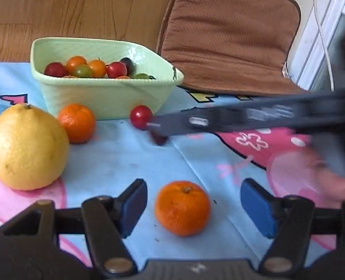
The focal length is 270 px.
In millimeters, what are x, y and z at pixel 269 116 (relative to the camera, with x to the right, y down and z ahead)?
(49, -12, 131)

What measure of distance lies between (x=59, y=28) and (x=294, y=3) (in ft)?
1.557

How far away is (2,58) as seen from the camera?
31.7 centimetres

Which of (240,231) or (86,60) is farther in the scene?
(86,60)

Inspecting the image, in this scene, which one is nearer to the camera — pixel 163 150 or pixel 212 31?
pixel 163 150

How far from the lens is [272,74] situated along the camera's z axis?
535 millimetres

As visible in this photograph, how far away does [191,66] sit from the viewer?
1.462ft

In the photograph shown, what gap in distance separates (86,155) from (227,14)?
1.225 feet

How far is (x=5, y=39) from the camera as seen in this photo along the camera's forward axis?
322 mm

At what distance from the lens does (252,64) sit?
526 mm

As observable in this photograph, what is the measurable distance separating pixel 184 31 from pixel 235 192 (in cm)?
31.6

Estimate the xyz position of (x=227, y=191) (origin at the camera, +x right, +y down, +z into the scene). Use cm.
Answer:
(4.3, 4.1, 21.1)

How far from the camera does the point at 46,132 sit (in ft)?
0.487

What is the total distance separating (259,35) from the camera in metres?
0.500

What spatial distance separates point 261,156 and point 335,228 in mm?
190

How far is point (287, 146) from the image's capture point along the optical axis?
293 mm

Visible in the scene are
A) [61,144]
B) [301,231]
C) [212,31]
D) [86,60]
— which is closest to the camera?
[301,231]

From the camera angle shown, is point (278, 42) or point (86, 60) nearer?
point (86, 60)

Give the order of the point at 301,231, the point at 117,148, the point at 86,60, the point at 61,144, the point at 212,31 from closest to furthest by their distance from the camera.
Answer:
1. the point at 301,231
2. the point at 61,144
3. the point at 117,148
4. the point at 86,60
5. the point at 212,31

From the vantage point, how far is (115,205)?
9.6 cm

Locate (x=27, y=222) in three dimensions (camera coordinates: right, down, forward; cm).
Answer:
(-4.9, 2.8, 7.9)

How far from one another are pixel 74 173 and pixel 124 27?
29.7cm

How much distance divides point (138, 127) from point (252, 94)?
21.0cm
